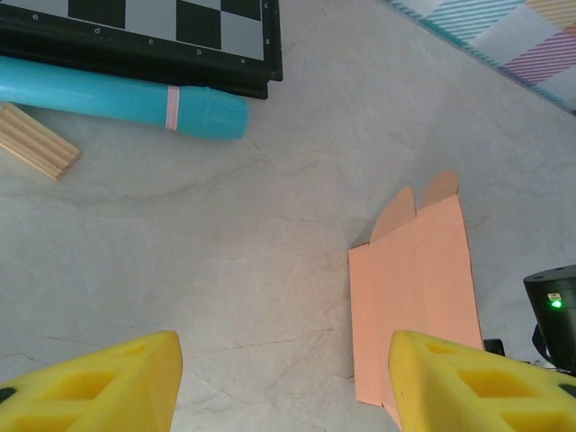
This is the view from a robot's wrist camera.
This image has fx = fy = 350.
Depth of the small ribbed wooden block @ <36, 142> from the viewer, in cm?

Approximately 26.5 cm.

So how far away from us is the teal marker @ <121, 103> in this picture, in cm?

The teal marker @ <121, 103> sits about 28.1 cm away.

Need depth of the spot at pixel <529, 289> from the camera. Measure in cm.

I'd estimate 23.7 cm.

